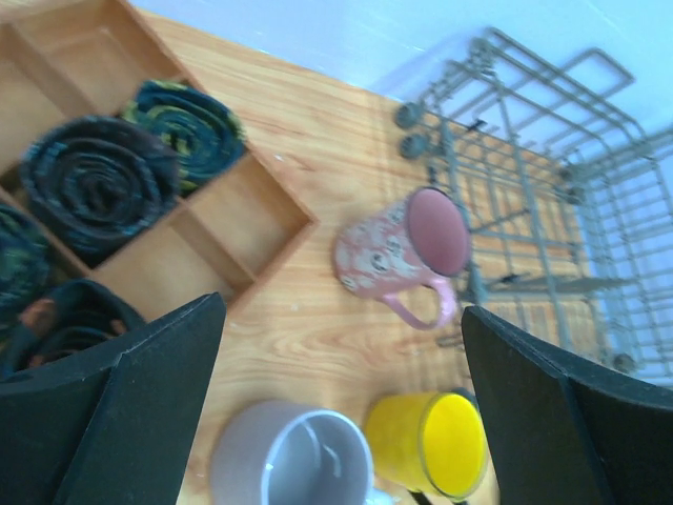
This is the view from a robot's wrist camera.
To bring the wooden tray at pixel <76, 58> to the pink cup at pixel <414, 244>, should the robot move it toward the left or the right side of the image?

right

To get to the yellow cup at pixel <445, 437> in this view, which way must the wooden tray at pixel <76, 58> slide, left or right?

right

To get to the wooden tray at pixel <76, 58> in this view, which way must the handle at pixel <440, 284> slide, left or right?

left

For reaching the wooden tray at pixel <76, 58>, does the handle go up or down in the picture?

up

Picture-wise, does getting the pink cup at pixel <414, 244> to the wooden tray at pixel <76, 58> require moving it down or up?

up

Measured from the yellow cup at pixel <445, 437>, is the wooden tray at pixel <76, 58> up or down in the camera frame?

up

